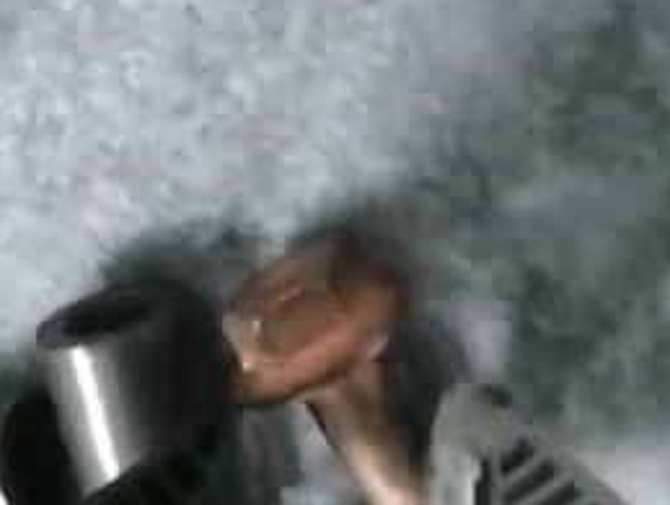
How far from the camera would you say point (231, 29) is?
0.124 m

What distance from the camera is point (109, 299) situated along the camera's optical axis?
0.135 meters

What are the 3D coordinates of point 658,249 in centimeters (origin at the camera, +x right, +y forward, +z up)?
(3.3, 12.1, 0.0)

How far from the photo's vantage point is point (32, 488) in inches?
5.39

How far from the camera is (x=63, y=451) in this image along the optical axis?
140 millimetres

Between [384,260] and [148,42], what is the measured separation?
0.114 ft

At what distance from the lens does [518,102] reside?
0.390 ft

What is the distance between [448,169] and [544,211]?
0.035 feet

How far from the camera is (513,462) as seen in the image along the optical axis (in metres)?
0.113

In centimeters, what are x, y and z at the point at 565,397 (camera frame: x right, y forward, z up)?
(2.5, 12.9, -1.6)

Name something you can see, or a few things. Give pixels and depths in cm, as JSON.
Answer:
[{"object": "bolt", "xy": [306, 327], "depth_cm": 12.0}]

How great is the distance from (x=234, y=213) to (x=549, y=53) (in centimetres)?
3.9

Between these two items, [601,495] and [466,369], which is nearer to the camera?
[601,495]

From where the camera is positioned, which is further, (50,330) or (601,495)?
(50,330)

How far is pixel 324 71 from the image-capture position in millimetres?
123

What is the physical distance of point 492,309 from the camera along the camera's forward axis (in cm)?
12.7
